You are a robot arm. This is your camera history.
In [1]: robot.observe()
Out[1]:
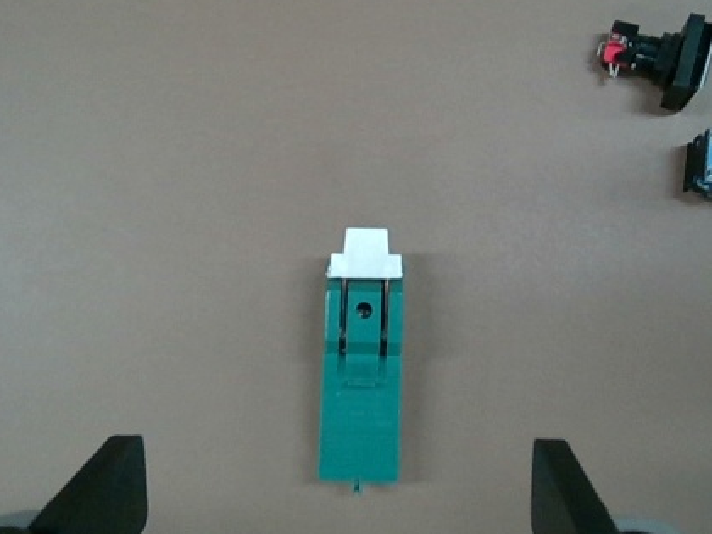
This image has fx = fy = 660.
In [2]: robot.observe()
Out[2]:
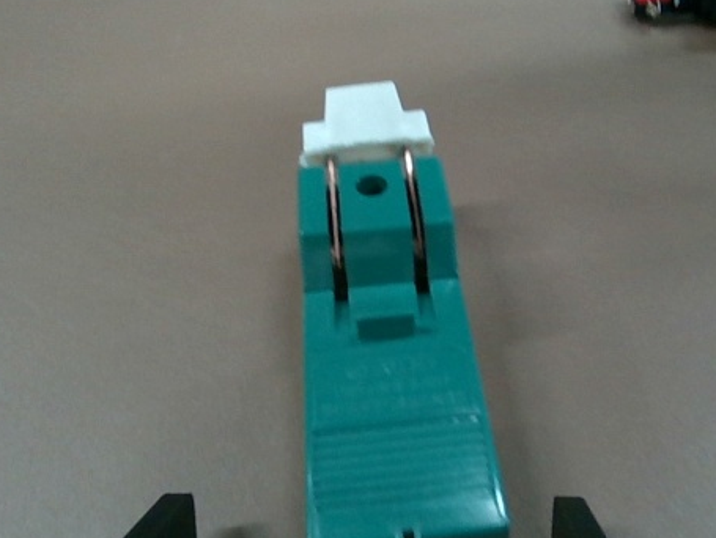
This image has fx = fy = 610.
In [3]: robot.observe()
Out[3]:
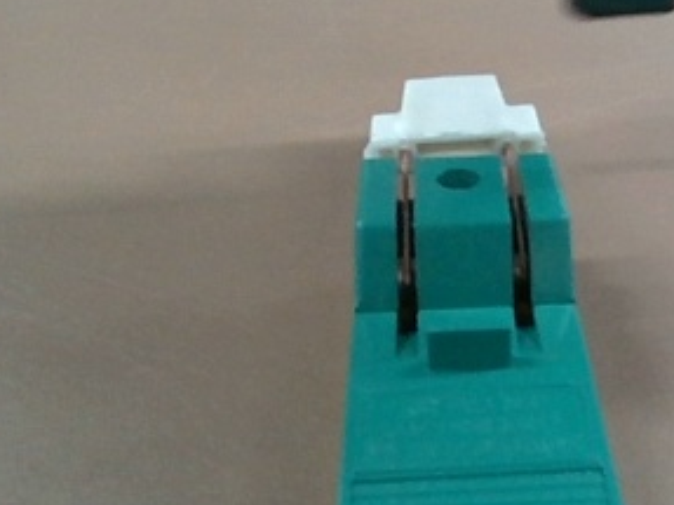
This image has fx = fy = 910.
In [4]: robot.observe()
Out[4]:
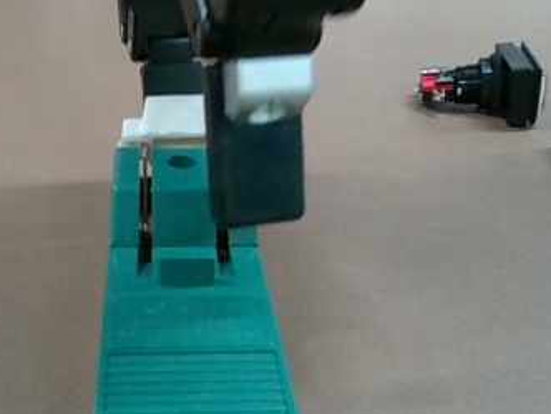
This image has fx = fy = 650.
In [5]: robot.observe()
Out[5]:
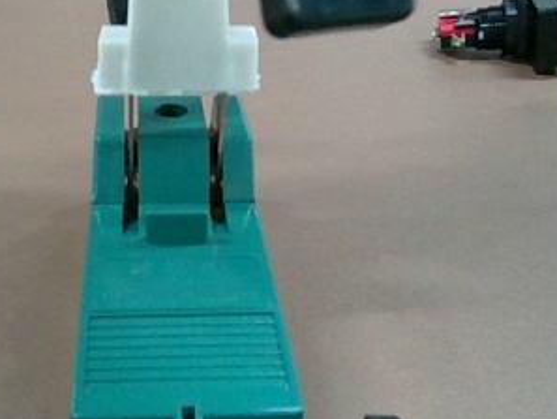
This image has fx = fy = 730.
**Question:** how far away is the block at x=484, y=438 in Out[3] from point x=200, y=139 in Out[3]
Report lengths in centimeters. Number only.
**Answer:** 19.5

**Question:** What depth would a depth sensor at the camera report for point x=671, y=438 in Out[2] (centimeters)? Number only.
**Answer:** 16.0

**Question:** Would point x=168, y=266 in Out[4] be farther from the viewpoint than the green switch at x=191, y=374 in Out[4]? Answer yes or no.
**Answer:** yes

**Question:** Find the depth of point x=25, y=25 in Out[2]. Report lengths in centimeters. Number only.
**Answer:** 34.1

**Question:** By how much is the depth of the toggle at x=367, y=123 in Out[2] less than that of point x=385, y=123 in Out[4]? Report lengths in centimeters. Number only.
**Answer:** 17.4

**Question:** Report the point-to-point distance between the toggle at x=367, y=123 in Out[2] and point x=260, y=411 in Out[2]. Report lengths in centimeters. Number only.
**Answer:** 9.0

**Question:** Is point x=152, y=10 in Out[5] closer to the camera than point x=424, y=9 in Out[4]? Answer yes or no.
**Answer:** yes

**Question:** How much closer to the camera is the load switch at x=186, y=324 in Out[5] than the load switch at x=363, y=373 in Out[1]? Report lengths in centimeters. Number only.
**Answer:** 20.5

